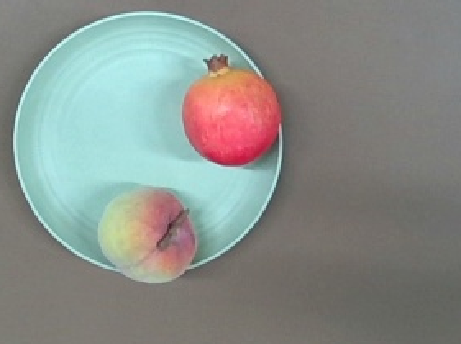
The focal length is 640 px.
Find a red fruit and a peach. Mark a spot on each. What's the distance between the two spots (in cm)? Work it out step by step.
Red fruit: at (232, 113), depth ≈ 47.4 cm
Peach: at (148, 238), depth ≈ 49.8 cm
Difference in the image plane ≈ 11.6 cm
Depth difference = 49.8 − 47.4 = 2.4 cm
Distance = √(difference in the image plane² + depth difference²) = √(11.6² + 2.4²) = 11.8 cm
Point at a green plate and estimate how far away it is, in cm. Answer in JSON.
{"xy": [100, 105], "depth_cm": 54.9}
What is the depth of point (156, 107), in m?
0.549
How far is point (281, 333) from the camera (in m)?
0.586
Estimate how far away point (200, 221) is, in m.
0.558
